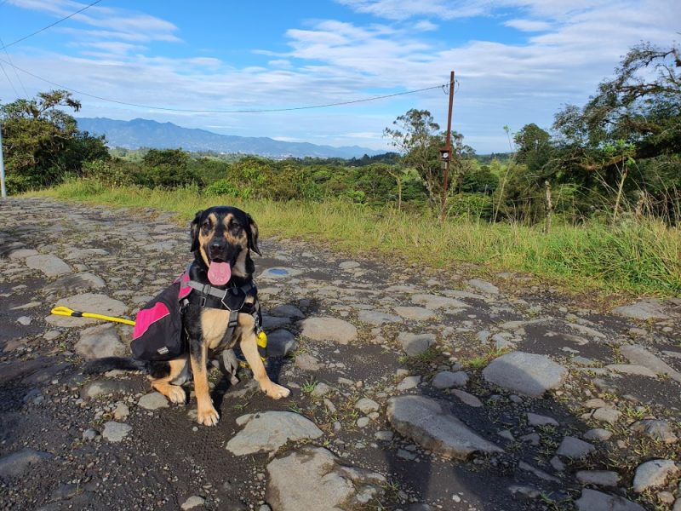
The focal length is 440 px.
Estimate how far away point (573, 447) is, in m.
2.432
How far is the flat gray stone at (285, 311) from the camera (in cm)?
454.3
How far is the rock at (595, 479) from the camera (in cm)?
220.7
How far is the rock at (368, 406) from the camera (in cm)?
288.9
